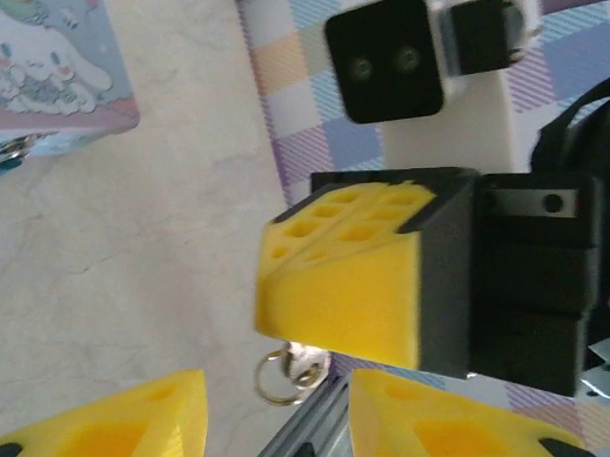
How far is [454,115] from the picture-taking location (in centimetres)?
16.8

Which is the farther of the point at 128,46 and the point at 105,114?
the point at 128,46

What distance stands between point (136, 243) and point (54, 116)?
6.62 inches

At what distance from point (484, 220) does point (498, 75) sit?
0.05 metres

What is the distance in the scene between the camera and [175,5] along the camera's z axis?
23.01 inches

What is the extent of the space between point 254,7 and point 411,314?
0.86m

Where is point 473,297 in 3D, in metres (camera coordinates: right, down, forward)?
(0.053, 0.022, 0.151)

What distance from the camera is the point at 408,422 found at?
0.07m

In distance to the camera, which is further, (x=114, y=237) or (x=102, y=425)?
(x=114, y=237)

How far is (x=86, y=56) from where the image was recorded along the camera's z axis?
0.979 feet

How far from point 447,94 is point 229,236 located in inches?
17.30

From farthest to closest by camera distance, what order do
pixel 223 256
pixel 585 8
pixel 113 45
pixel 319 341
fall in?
pixel 585 8 > pixel 223 256 > pixel 113 45 > pixel 319 341

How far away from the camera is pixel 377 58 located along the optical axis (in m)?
0.16

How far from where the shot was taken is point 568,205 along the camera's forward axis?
0.15 m

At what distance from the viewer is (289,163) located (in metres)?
0.84

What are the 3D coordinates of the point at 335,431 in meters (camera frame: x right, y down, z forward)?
(0.047, 0.315, 0.724)

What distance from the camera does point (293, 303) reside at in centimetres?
10.8

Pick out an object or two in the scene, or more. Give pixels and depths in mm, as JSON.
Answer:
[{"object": "pale blue cartoon tin", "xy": [12, 47], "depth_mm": 244}, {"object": "small silvery key", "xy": [305, 360], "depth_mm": 118}]
